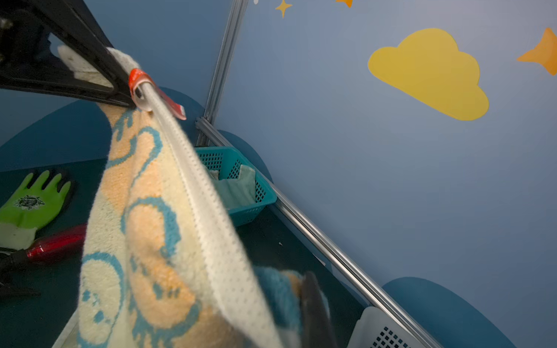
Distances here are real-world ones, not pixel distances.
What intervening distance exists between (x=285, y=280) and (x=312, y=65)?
656mm

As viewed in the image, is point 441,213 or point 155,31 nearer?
point 441,213

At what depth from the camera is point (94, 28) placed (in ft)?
0.453

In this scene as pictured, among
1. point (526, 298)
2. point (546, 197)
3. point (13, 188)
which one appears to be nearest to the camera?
point (546, 197)

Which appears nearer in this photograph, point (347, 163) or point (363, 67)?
point (363, 67)

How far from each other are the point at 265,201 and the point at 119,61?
1.824ft

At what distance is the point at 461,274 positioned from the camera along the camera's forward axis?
52.9cm

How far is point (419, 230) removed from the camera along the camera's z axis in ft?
1.848

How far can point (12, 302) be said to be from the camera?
0.436 m

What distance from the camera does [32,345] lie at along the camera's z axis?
1.337ft

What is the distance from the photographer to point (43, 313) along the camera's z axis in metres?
0.440

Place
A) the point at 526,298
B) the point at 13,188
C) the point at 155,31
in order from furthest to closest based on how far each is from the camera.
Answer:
the point at 155,31
the point at 13,188
the point at 526,298

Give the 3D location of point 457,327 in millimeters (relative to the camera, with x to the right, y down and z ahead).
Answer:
(379, 302, 551)

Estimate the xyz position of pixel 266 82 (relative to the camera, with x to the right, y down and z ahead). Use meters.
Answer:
(-0.038, -0.273, 0.767)

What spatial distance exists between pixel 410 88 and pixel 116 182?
554mm

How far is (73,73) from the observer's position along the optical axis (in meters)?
0.156

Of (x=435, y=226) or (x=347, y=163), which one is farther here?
(x=347, y=163)

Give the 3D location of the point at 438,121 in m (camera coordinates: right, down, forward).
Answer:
(0.329, -0.103, 0.498)

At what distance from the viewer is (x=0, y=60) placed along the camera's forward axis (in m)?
0.133

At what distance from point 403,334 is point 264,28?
2.651ft

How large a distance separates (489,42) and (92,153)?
3.271 feet

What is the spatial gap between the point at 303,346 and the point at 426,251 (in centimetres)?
59.9

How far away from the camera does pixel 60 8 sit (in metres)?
0.124
